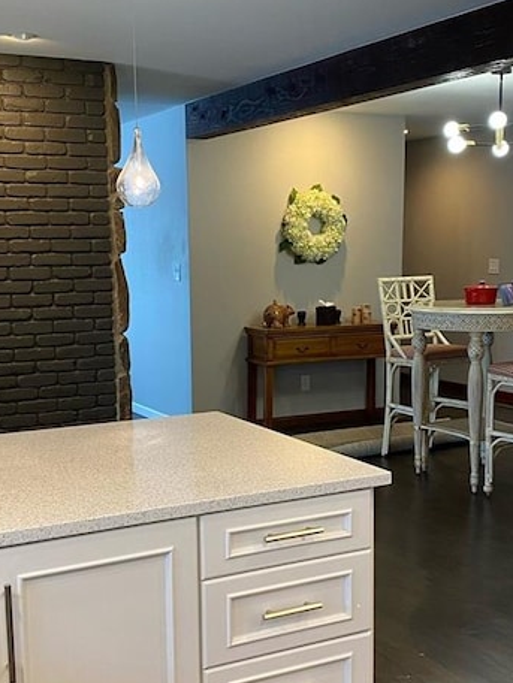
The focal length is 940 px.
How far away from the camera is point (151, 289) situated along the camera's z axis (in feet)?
24.3

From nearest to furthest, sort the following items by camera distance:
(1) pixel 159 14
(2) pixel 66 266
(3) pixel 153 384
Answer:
(1) pixel 159 14 → (2) pixel 66 266 → (3) pixel 153 384

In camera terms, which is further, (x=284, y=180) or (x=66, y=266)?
(x=284, y=180)

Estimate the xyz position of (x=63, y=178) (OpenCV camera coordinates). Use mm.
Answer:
(-993, -835, 4877)

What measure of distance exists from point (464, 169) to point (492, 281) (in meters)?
1.05

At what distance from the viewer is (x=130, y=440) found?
8.24 feet

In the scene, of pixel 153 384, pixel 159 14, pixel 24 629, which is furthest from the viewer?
pixel 153 384

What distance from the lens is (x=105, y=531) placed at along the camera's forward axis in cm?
184

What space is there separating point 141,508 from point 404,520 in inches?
116

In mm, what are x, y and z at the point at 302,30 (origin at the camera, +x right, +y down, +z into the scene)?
(208, -1391, 4285)

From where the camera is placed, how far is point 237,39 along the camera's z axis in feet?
14.6

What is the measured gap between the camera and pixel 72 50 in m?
4.64

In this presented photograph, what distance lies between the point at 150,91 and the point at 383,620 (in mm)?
3839

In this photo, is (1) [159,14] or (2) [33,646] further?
(1) [159,14]

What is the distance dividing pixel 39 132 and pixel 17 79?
271 millimetres

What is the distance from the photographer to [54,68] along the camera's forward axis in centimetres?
485

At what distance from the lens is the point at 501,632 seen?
3.29m

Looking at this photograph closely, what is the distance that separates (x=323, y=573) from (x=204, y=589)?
0.99 feet

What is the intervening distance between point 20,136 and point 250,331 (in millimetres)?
2534

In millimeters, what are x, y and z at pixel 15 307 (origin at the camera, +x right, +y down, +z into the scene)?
(-1230, -173, 4803)

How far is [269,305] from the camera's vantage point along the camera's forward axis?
6.88 metres

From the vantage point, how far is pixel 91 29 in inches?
166
